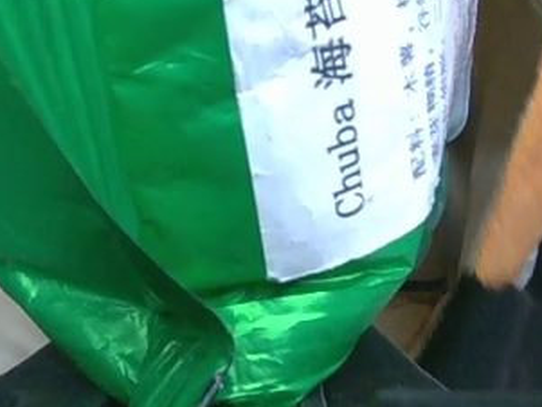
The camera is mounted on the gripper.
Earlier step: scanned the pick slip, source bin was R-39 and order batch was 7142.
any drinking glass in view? no
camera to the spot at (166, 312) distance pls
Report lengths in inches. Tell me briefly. Looks like 3.4 inches.
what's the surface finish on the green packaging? shiny, with creases
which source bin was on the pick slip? The source bin on the pick slip was R-39.
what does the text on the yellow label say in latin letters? label is white, it says Chuba
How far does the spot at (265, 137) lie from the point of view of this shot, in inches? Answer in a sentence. I'd estimate 3.3 inches.
